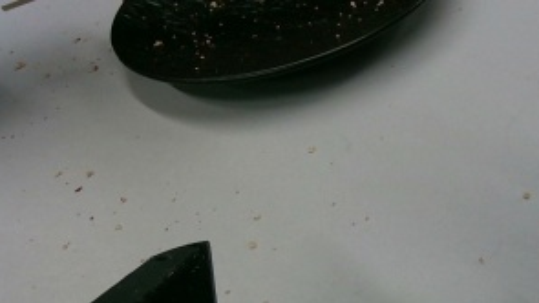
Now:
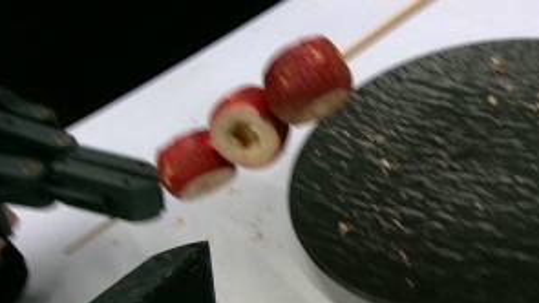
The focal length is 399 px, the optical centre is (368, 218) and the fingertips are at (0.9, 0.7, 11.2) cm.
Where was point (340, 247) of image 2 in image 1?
[152, 55]
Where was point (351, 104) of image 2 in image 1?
out of view
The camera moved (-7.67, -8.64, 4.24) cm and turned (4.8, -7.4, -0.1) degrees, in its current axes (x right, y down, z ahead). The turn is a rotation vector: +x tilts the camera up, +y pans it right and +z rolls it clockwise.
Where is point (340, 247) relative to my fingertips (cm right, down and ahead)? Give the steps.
In image 1: (152, 55)
Lens distortion: small
Without the rotation = (152, 55) rotated by (-4.8, 7.4, 0.1) degrees = (220, 100)
Disparity in y = 100 - 247 = -147 px
Pixels from centre = 100 - 218 = -118 px
Depth = (focal length · move down - pixels from centre · move ahead) / disparity = (399 · (-8.64) - (-118) · 4.24) / (-147) = (-3447.36 - (-500.32)) / (-147) = -2947.04 / (-147) = 20.0 cm
Right of the camera = (x - centre x) · depth / focal length = (340 - 368) · 20.0 / 399 = -1.4 cm
Down from the camera = (y - centre y) · depth / focal length = (247 - 218) · 20.0 / 399 = 1.5 cm
From the fingertips = (right, down, depth) - fingertips = (-1.4, 1.5, 20.0) - (0.9, 0.7, 11.2) = (-2.3, 0.8, 8.8) cm
If I closed now, would that point be between the fingertips? no
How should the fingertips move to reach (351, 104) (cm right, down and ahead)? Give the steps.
In image 1: out of view, so can't triangulate
Depth by eye ≈ 27.1 cm
Right of the camera = (x - centre x) · depth / focal length = (351 - 368) · 27.1 / 399 = -1.2 cm
Down from the camera = (y - centre y) · depth / focal length = (104 - 218) · 27.1 / 399 = -7.7 cm
From the fingertips = (right, down, depth) - fingertips = (-1.2, -7.7, 27.1) - (0.9, 0.7, 11.2) = (-2.1, -8.4, 15.9) cm
If I closed now, would that point be between the fingertips? no
